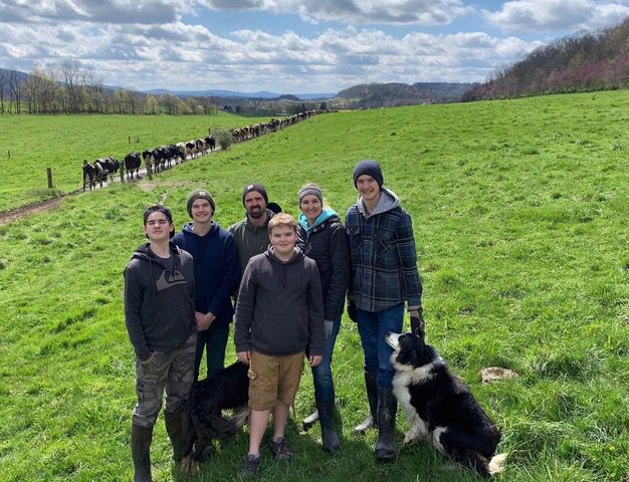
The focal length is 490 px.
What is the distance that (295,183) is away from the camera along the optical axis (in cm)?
1969

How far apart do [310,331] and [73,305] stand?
7001 millimetres

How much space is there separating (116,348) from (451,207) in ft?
29.2

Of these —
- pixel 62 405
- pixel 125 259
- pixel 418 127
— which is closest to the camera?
pixel 62 405

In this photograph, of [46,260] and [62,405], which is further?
[46,260]

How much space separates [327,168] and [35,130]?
149 feet

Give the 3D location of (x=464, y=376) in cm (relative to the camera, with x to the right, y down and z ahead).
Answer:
(163, 147, 537)

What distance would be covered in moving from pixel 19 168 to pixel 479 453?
33636mm

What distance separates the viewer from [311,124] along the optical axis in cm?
5144

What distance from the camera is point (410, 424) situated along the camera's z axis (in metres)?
4.45

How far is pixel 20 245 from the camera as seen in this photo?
13.9m

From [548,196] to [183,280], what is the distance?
1010 cm

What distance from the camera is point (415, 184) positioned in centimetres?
1612

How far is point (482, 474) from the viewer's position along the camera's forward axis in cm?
377

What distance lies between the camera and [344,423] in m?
4.94

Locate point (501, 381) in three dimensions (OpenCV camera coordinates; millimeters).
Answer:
(1934, 1447, 5098)

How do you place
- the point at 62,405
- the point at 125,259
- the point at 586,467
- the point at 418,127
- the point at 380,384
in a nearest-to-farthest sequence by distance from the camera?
the point at 586,467
the point at 380,384
the point at 62,405
the point at 125,259
the point at 418,127

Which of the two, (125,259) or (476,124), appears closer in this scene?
(125,259)

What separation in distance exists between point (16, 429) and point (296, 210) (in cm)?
1018

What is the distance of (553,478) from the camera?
3.51 m

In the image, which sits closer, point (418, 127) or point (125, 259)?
point (125, 259)

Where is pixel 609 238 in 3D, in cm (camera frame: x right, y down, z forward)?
(516, -4, 865)

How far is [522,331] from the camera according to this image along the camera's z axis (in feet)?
19.8
